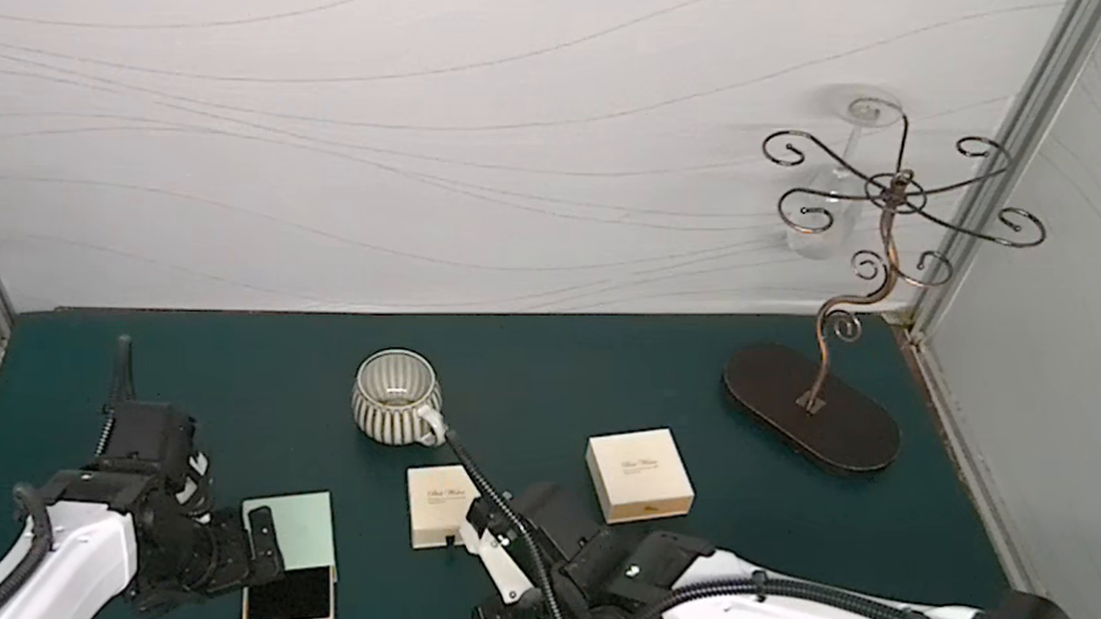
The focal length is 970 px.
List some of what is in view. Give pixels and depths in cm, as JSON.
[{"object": "large cream jewelry box", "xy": [638, 477], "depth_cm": 104.7}, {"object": "grey ribbed ceramic cup", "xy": [405, 407], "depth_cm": 105.5}, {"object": "black metal jewelry stand", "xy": [786, 391], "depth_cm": 113.6}]
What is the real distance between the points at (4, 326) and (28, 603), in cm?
81.5
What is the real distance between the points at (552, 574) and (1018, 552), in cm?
70.3
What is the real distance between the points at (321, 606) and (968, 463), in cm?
79.4
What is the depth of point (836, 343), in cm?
106.3
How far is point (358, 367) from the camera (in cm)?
108.5
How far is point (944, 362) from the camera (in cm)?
127.3
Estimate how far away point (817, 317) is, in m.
1.056
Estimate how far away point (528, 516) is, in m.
0.687
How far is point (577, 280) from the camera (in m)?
1.211
